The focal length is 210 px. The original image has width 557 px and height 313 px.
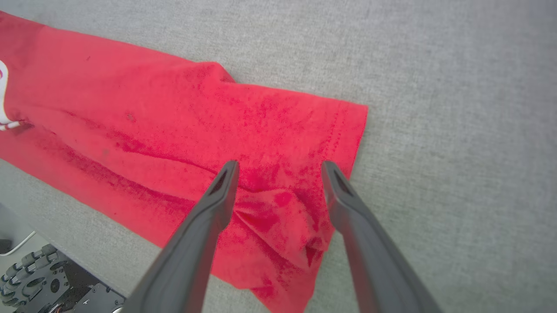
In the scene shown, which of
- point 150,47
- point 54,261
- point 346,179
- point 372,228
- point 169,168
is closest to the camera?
point 372,228

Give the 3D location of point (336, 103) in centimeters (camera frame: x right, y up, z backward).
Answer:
(3.7, 3.1, -13.0)

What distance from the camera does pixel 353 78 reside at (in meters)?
0.14

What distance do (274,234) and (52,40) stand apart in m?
0.30

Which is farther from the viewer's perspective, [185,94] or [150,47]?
[150,47]

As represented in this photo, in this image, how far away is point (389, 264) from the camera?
60 mm

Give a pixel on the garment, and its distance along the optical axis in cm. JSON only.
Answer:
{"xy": [174, 109], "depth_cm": 15.3}

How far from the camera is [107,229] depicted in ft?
0.54

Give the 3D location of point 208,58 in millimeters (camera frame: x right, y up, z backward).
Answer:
(-55, 76, -170)

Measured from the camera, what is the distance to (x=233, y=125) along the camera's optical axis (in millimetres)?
143

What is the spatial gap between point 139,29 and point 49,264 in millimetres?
510

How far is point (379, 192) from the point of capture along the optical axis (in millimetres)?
124

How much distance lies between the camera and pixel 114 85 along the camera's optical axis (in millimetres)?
171

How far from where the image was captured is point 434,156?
0.12 meters

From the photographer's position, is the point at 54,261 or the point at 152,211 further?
the point at 54,261

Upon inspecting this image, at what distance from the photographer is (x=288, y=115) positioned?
0.14 meters

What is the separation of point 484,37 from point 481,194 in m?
0.10

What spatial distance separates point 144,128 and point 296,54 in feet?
0.41
